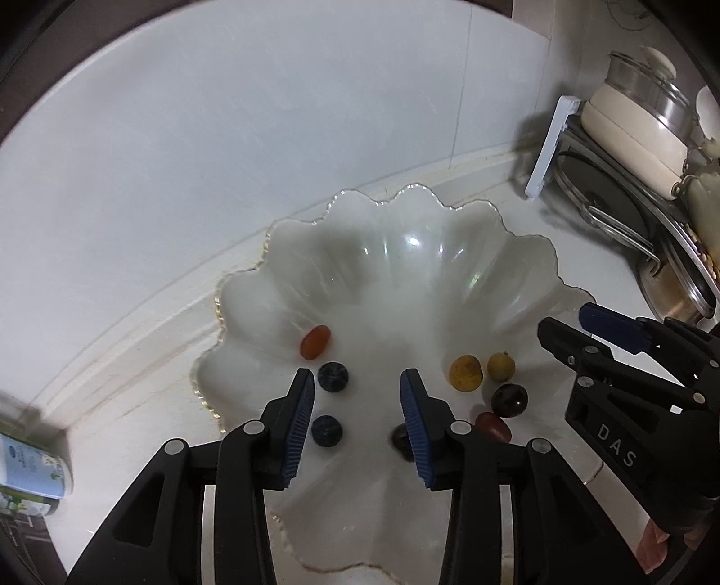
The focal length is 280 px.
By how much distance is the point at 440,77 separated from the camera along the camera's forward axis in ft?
0.573

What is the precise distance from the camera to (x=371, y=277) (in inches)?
9.43

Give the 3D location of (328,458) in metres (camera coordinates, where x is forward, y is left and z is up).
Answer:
(0.170, 0.020, -0.105)

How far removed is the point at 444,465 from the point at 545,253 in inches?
7.87

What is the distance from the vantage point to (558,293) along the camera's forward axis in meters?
0.181

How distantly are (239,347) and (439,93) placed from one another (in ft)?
0.891

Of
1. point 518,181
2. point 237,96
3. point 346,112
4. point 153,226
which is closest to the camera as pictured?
point 237,96

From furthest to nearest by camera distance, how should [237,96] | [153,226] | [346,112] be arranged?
[346,112] → [153,226] → [237,96]

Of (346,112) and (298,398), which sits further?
(346,112)

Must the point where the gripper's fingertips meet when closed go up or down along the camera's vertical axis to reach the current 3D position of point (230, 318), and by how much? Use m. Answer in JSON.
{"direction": "up", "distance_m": 0.026}

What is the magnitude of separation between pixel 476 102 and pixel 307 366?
31.1cm

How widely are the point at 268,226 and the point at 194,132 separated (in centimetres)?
10.4

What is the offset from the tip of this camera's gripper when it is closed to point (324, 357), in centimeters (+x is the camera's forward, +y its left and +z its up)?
(7.8, 2.5, -0.5)

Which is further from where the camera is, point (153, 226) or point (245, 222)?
point (245, 222)

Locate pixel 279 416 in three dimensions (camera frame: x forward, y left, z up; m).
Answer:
(0.085, 0.026, -0.037)

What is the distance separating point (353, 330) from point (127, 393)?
0.245 metres

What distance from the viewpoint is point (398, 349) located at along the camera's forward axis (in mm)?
215

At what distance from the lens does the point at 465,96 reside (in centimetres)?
20.5

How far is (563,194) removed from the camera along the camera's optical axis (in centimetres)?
34.0

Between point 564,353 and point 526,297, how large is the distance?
4.27 inches

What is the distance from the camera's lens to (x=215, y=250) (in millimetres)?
199

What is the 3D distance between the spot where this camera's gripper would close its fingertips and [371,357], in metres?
0.083

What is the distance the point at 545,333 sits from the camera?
0.127 m

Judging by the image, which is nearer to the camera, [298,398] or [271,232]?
[298,398]

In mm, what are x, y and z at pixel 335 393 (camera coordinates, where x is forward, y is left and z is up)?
(197, 16, -65)

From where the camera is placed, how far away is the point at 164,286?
18.8cm

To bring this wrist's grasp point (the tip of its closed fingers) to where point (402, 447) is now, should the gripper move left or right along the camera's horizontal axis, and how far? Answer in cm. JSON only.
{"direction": "right", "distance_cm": 3.1}
